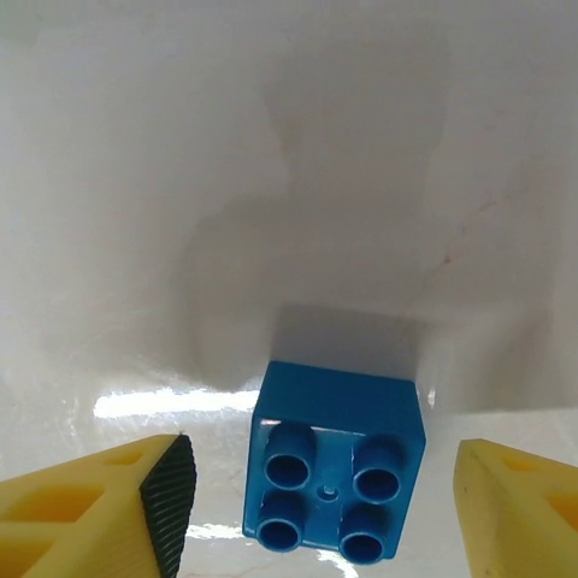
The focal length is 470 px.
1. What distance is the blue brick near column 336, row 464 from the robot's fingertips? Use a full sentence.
The blue brick near column 336, row 464 sits 0.8 centimetres from the gripper's fingertips.
